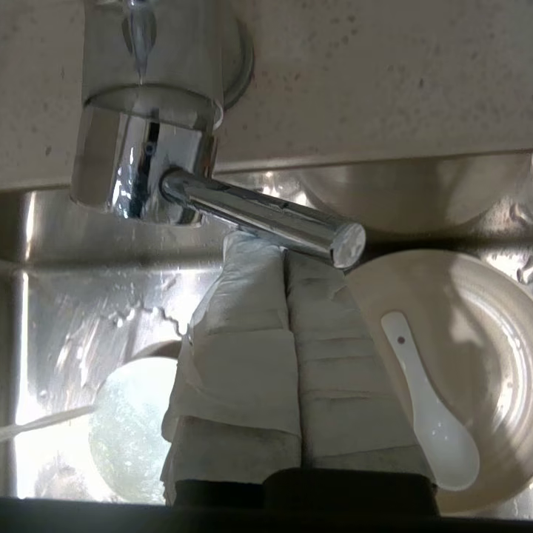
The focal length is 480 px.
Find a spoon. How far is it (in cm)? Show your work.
Pixel: (446, 441)
Endpoints: (390, 313), (466, 488)
Size in pixels = sqrt((466 - 390)^2 + (488 - 313)^2) = 191 px
Real size: about 14.1 cm
Distance from the camera = focal length * real size / size in pixels = 480 * 14.1 / 191 = 35.4 cm
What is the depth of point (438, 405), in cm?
37.2
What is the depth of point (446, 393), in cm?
37.4
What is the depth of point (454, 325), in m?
0.380
